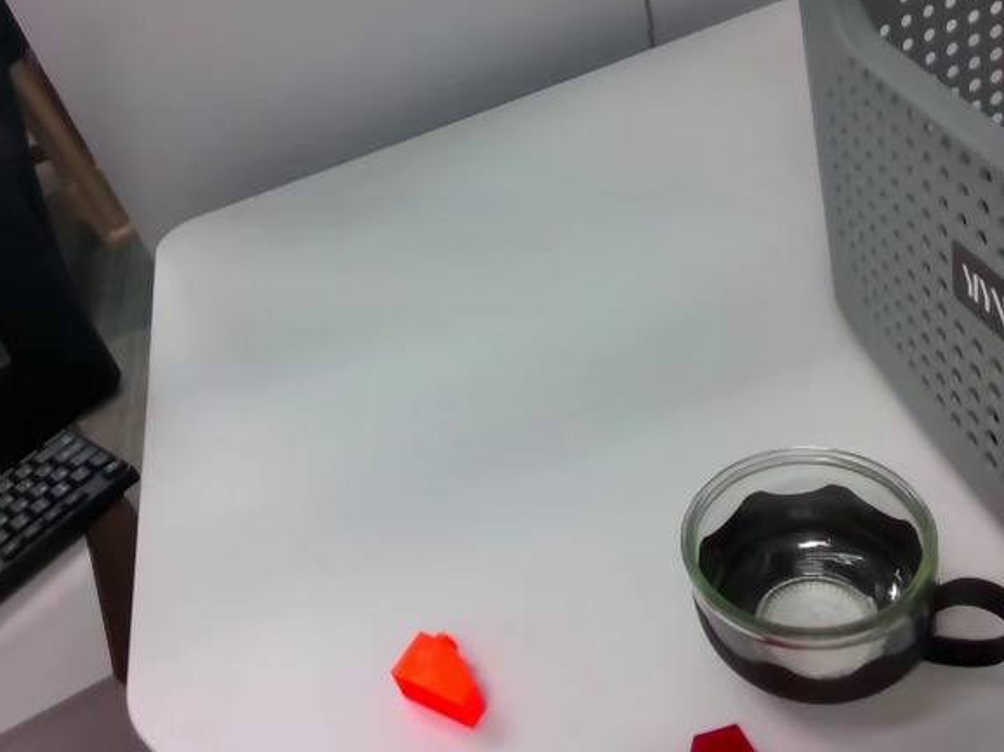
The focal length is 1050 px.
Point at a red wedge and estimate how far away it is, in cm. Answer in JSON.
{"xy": [440, 679], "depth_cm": 35.8}
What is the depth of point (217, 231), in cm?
68.5
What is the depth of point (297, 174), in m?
0.742
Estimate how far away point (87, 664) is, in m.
0.703
